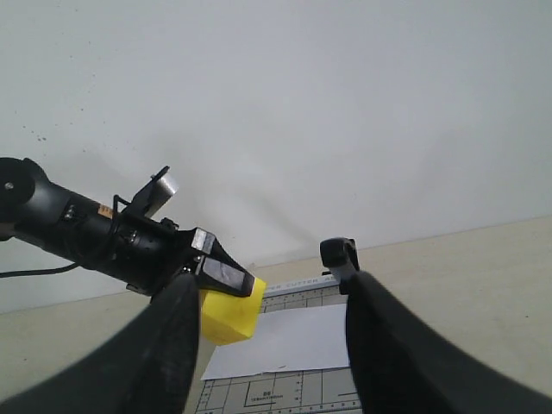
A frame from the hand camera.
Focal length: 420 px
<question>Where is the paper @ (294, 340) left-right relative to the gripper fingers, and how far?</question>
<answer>Right by 2.7 centimetres.</answer>
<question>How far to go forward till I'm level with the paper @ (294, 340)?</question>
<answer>Approx. 30.6 centimetres.</answer>
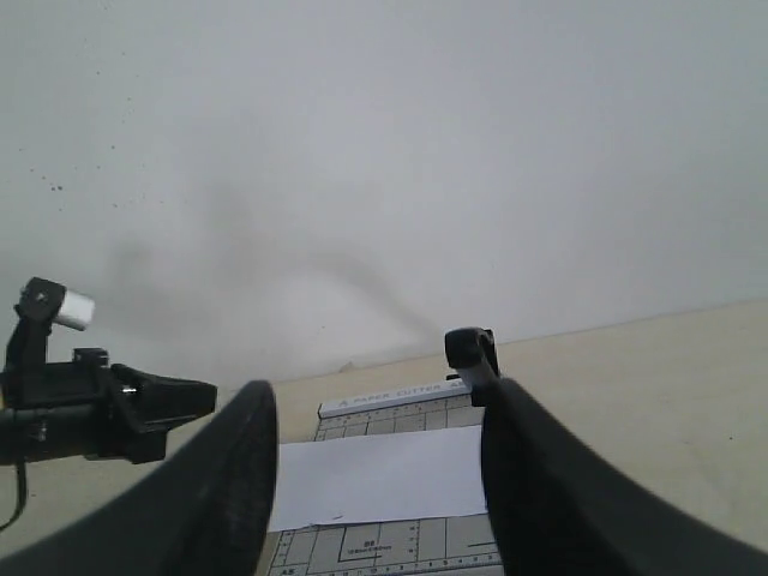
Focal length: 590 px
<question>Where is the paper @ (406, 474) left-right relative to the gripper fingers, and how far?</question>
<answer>Right by 2.4 centimetres.</answer>
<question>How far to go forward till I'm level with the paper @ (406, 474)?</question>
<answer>Approx. 30.2 centimetres.</answer>
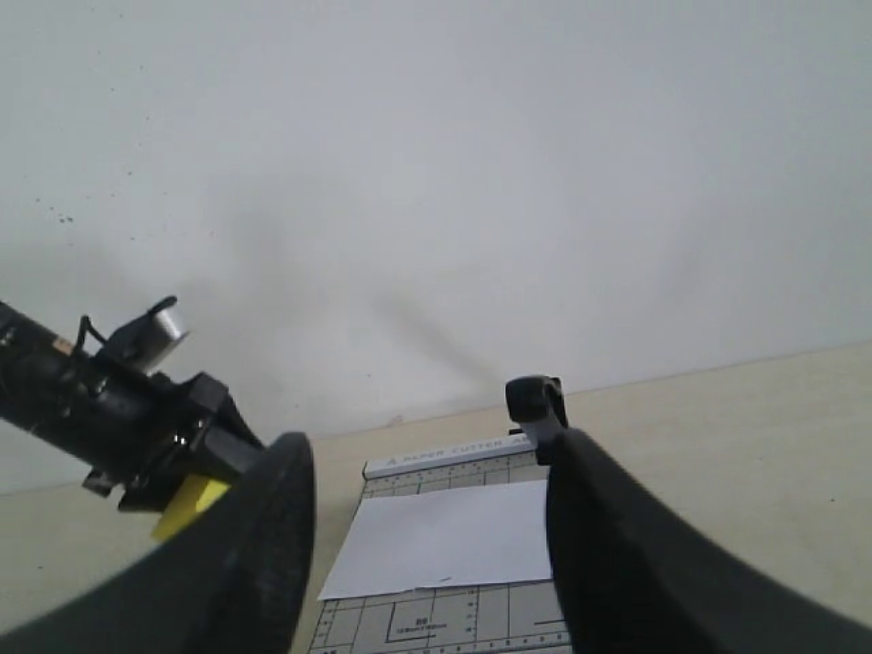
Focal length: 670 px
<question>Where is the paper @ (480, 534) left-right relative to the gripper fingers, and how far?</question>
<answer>Right by 3.8 centimetres.</answer>
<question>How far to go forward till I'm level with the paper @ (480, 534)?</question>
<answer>Approx. 30.6 centimetres.</answer>
